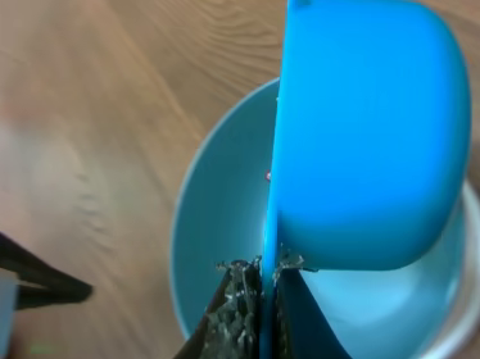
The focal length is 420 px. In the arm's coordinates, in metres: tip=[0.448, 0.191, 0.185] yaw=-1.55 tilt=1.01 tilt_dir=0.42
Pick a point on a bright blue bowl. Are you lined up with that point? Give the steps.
Bright blue bowl: pixel (386, 307)
Spot straight below the gripper: (429, 313)
Gap right in the picture ≈ -0.027 m
Gap up in the picture ≈ 0.005 m
Picture right, in the arm's axes = (cos(yaw), sin(yaw)) = (cos(-1.55), sin(-1.55)) = (0.021, -1.000)
Picture up, in the arm's axes = (-sin(yaw), cos(yaw)) = (1.000, 0.021)
Move = gap right × picture right + gap up × picture up = -0.027 × (0.021, -1.000) + 0.005 × (1.000, 0.021) = (0.004, 0.027) m
Target = tip + move = (0.448, 0.191) + (0.004, 0.027) = (0.452, 0.218) m
Length of the move = √(0.004² + 0.027²) = 0.027 m
Lined up (within 0.02 m)? 0.027 ≥ 0.02, so no
